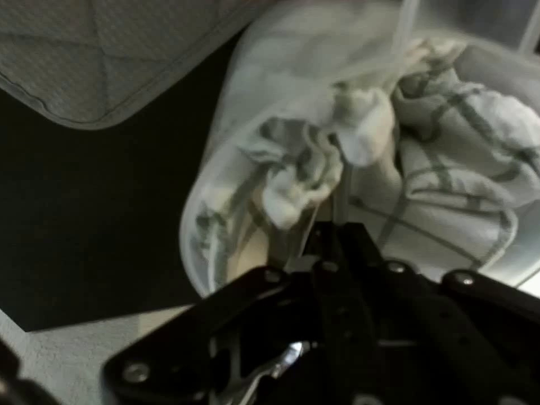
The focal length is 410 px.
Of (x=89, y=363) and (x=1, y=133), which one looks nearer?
(x=1, y=133)

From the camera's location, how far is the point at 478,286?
0.117 m

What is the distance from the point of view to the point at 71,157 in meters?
0.240

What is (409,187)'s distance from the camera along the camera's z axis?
6.16 inches

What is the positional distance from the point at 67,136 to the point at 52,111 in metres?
0.020

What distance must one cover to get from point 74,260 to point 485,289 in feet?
0.913

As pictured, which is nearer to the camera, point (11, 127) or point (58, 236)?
point (11, 127)

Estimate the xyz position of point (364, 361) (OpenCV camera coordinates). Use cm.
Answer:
(1.8, 3.1, 7.9)

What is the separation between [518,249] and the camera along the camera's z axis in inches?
6.13

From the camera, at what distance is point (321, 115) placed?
0.109m

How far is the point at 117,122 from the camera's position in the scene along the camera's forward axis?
22.3 centimetres

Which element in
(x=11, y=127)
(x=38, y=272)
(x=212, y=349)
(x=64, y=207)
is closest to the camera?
(x=212, y=349)

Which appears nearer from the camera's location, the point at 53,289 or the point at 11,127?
the point at 11,127

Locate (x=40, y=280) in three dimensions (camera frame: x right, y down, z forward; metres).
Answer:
(-0.178, 0.061, 0.316)

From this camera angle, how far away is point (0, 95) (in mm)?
211

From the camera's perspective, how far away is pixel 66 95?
8.19 inches

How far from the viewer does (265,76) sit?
126 millimetres

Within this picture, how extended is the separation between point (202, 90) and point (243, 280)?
0.131m

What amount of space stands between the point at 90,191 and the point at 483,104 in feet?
0.727

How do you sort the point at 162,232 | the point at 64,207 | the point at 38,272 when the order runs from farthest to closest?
the point at 38,272 > the point at 162,232 > the point at 64,207

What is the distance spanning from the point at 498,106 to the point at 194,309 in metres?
0.116

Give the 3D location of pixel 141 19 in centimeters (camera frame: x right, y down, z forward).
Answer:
(-5.8, -8.2, 18.4)

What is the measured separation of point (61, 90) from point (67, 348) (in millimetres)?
241
